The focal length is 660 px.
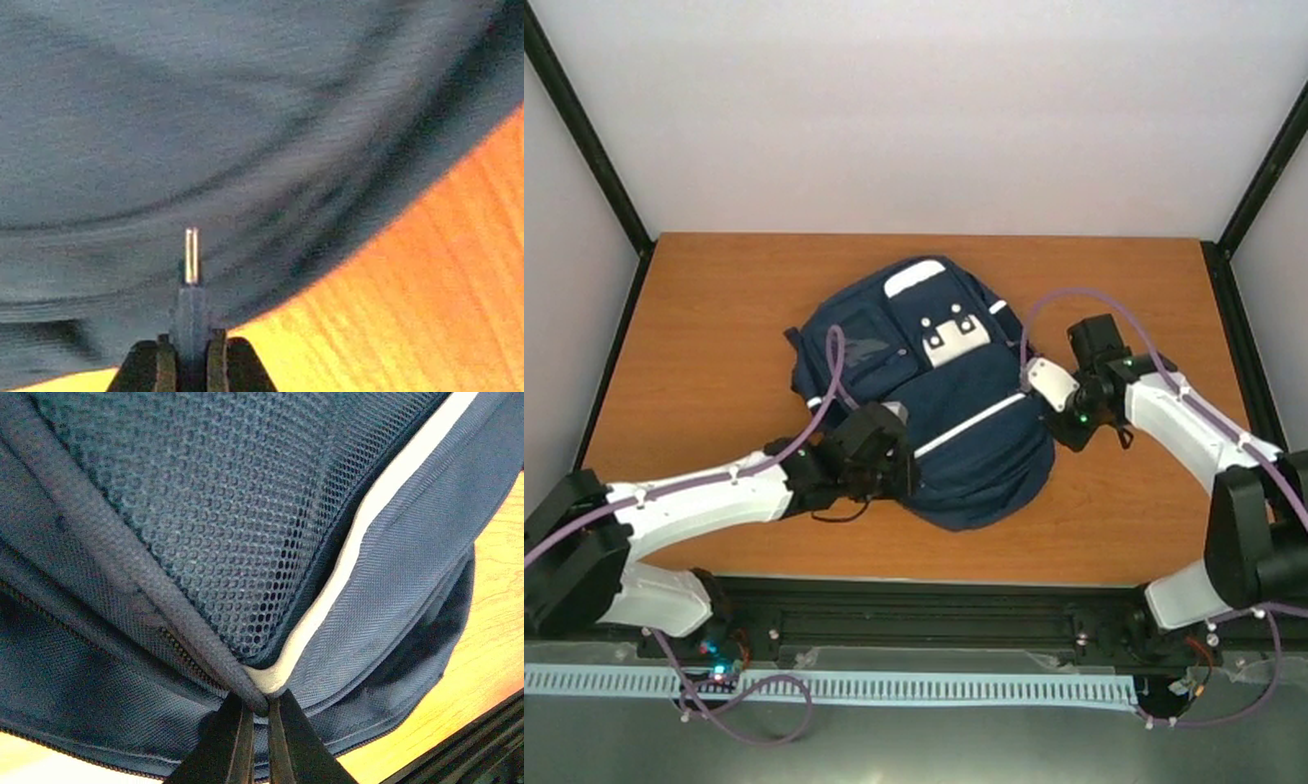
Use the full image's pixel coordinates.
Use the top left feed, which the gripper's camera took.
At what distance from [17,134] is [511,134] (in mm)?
125

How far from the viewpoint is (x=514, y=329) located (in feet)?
0.621

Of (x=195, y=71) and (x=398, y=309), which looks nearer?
(x=195, y=71)

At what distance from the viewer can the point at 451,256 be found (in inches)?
7.16

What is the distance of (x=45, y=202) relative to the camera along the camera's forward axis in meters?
0.148

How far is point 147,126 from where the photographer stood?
0.148m

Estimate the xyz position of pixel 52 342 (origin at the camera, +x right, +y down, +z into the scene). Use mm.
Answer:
(-53, 37, 164)

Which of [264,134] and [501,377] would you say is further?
[501,377]

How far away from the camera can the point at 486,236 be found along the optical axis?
18.3 centimetres

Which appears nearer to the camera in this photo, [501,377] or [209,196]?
[209,196]

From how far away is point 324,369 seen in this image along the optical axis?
18.2cm

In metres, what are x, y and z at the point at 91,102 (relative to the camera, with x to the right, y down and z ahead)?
(-0.039, -0.021, 0.145)

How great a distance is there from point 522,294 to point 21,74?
0.143 m

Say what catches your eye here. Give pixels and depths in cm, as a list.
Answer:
- bag (17, 42): 13.9 cm

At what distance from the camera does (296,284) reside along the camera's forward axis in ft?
0.560

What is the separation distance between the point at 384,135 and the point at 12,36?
0.091 m

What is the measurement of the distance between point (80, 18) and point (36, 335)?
3.18 inches

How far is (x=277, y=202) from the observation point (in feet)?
0.530
